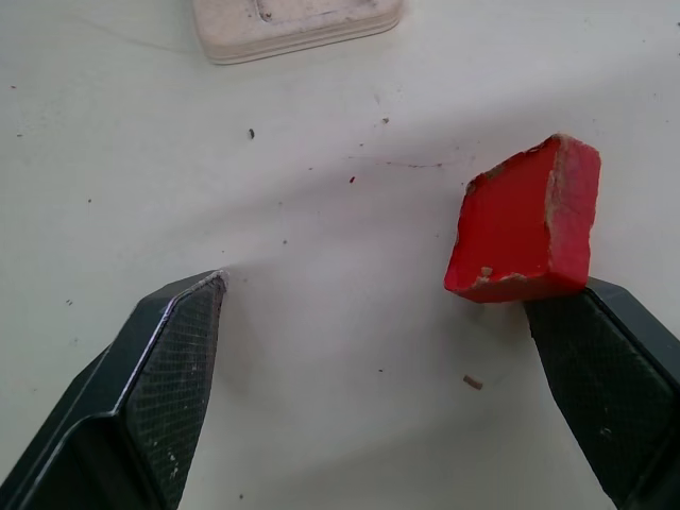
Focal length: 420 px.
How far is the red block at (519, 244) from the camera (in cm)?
8.5
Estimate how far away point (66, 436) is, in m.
0.05
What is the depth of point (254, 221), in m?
0.11
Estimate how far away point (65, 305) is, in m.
0.10
